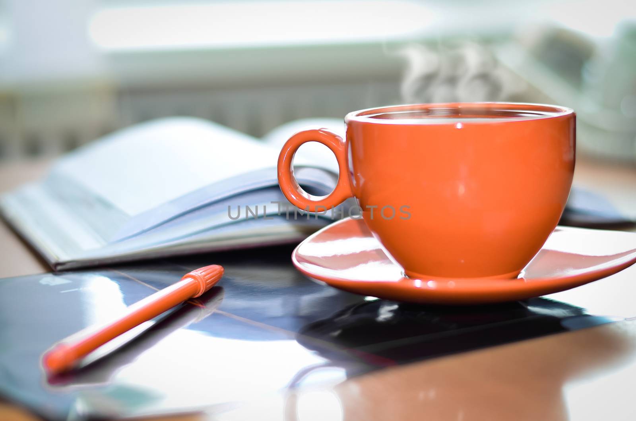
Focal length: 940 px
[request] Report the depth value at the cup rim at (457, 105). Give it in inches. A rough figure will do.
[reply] Approximately 17 in.
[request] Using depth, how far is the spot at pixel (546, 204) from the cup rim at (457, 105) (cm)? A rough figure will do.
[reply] Approximately 7 cm.
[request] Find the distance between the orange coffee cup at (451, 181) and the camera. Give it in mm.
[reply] Approximately 377 mm.
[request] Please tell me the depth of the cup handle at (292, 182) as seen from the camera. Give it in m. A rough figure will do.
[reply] Approximately 0.43 m.
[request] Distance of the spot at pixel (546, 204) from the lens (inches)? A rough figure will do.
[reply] Approximately 15 in.
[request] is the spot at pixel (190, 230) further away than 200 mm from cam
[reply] Yes.
